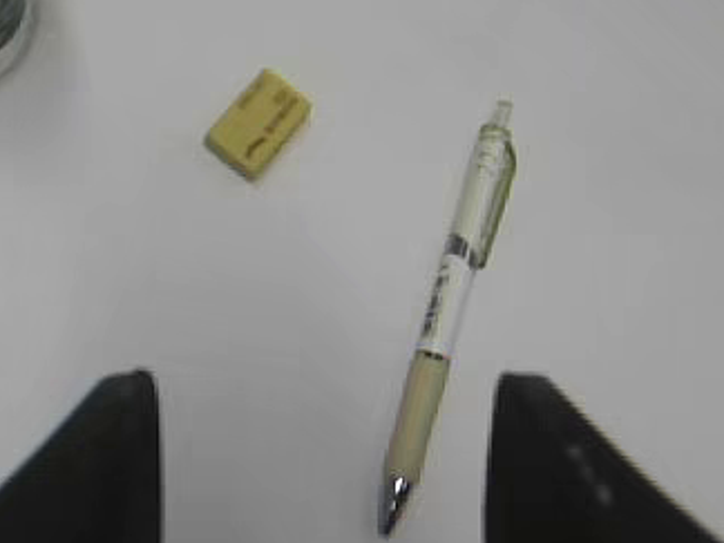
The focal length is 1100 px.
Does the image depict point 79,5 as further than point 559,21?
No

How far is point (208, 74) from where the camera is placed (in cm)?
36.9

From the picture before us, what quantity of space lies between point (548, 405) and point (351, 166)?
0.871 feet

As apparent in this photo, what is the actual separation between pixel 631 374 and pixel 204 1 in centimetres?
19.2

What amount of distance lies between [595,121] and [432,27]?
6.7 centimetres

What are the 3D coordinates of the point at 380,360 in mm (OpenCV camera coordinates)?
(6, 28, 357)

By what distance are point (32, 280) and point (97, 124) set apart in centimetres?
5.6

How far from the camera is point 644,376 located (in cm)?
37.5

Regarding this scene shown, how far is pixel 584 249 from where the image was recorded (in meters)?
0.38

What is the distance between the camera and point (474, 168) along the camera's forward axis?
374 mm

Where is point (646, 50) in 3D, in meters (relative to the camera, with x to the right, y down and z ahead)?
(0.105, -0.082, 0.406)

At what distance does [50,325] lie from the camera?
13.32 inches

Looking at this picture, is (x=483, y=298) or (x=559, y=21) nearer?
(x=483, y=298)

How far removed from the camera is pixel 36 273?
0.34 meters

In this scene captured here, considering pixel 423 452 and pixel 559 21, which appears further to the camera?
pixel 559 21

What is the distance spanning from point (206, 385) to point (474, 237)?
99 millimetres

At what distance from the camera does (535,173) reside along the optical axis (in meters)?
0.39

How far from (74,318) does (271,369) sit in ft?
0.21

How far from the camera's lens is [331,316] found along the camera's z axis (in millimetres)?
357

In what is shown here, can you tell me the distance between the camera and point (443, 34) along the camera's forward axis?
39.1 centimetres

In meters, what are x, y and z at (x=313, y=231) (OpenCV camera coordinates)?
(-0.016, -0.013, 0.363)
